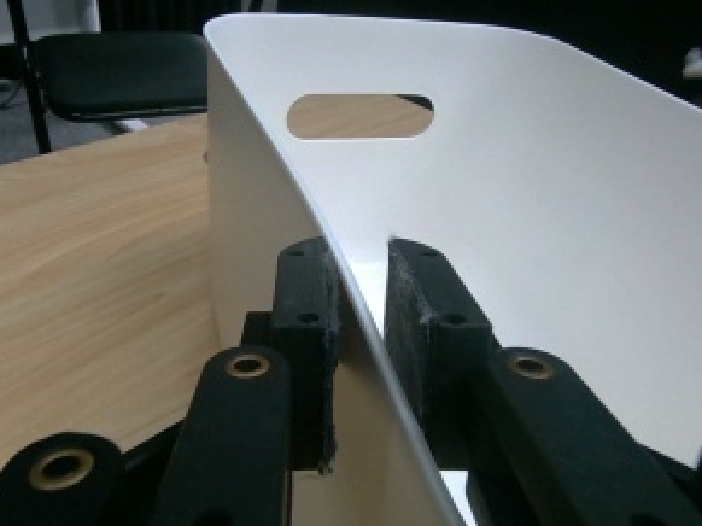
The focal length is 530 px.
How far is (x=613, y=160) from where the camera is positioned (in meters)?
0.27

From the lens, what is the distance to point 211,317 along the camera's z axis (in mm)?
283

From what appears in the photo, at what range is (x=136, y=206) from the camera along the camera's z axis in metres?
0.35

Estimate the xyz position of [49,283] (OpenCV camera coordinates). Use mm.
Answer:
(-170, 12, 282)

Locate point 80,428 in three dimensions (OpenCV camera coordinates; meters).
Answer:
(-0.118, 0.072, 0.218)

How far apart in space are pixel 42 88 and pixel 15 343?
81.7 cm

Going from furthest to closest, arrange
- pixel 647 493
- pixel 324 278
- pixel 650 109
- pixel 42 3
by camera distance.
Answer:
pixel 42 3 > pixel 650 109 > pixel 324 278 > pixel 647 493

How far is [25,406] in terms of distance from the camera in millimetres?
221

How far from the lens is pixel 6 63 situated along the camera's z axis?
1.77 m

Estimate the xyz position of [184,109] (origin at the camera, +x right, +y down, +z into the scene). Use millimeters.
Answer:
(-315, -289, 968)

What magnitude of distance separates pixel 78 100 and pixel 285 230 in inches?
34.81

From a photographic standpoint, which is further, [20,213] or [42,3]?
[42,3]

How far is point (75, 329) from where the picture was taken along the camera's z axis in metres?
0.26

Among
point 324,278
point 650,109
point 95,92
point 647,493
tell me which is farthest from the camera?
point 95,92

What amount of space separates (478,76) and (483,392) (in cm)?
27.3

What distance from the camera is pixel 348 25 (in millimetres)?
269

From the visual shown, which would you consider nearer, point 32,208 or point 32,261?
point 32,261

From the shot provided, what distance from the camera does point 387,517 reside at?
0.278ft

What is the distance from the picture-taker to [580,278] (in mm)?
278

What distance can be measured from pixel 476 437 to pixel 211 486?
0.04 m

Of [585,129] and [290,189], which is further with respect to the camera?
[585,129]

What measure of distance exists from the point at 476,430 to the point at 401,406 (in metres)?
0.01

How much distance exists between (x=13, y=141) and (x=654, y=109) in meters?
1.76
